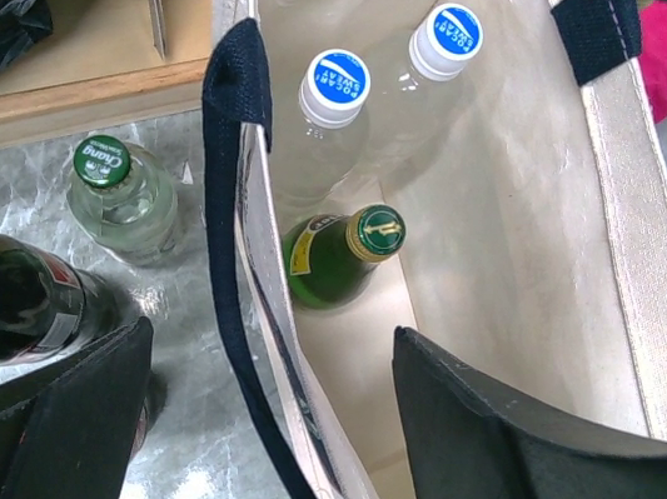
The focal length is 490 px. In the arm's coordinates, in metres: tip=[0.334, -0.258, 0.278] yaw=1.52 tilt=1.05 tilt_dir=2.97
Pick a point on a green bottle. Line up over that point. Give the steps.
Green bottle: pixel (333, 252)
Going straight down, the gripper lands at: (219, 346)
Gap right in the picture ≈ 0.051 m
Gap up in the picture ≈ 0.051 m
Picture right, in the arm's axes = (cos(yaw), sin(yaw)) = (cos(1.52), sin(1.52)) = (0.051, 0.999)
Picture up, in the arm's axes = (-sin(yaw), cos(yaw)) = (-0.999, 0.051)
Move = gap right × picture right + gap up × picture up = 0.051 × (0.051, 0.999) + 0.051 × (-0.999, 0.051) = (-0.048, 0.054) m
Target = tip + move = (0.334, -0.258) + (-0.048, 0.054) = (0.286, -0.204) m
Distance to move = √((-0.048)² + 0.054²) = 0.072 m
Lined up to begin with (within 0.02 m)? 0.072 ≥ 0.02, so no
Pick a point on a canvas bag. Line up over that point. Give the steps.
Canvas bag: pixel (547, 267)
Going straight down, the gripper lands at: (219, 346)
Gap right in the picture ≈ 0.155 m
Gap up in the picture ≈ 0.040 m
Picture right, in the arm's axes = (cos(yaw), sin(yaw)) = (cos(1.52), sin(1.52)) = (0.051, 0.999)
Picture up, in the arm's axes = (-sin(yaw), cos(yaw)) = (-0.999, 0.051)
Move = gap right × picture right + gap up × picture up = 0.155 × (0.051, 0.999) + 0.040 × (-0.999, 0.051) = (-0.032, 0.157) m
Target = tip + move = (0.334, -0.258) + (-0.032, 0.157) = (0.302, -0.101) m
Distance to move = √((-0.032)² + 0.157²) = 0.160 m
Lined up to begin with (within 0.02 m)? 0.160 ≥ 0.02, so no
